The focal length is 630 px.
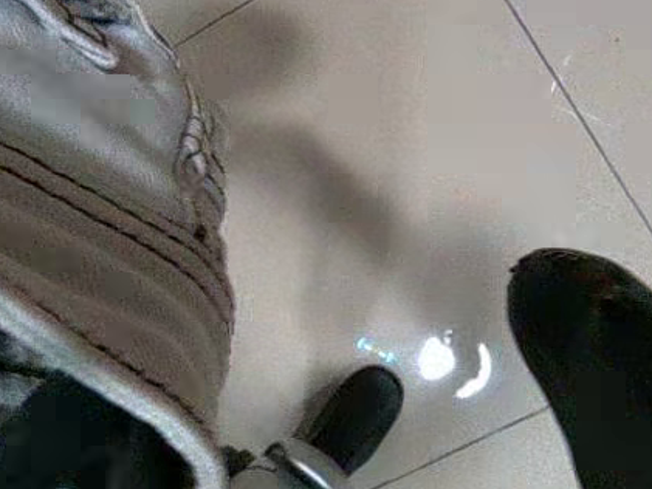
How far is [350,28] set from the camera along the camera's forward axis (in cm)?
68.9

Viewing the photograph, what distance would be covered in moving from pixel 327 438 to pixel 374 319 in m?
0.127

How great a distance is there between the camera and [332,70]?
27.03 inches

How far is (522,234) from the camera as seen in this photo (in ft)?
2.050

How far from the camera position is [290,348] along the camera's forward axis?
66.2 cm

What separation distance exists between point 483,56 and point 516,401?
35.3 cm

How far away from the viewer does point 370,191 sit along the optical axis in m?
0.660

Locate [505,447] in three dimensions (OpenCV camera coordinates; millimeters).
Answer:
(174, 197, 607)

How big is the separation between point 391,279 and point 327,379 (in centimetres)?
12.3

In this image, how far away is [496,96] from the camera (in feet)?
2.119

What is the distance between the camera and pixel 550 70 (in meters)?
0.637

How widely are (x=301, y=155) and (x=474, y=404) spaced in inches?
12.39

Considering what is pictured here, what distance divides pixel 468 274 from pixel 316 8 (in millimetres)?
340

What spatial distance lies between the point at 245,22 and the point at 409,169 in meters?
0.262

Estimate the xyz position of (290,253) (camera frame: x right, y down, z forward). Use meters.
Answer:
(-0.038, 0.009, 0.672)

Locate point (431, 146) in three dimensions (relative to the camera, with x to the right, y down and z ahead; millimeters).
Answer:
(110, -102, 653)

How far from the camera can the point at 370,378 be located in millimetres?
626

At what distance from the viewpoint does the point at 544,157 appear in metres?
0.630
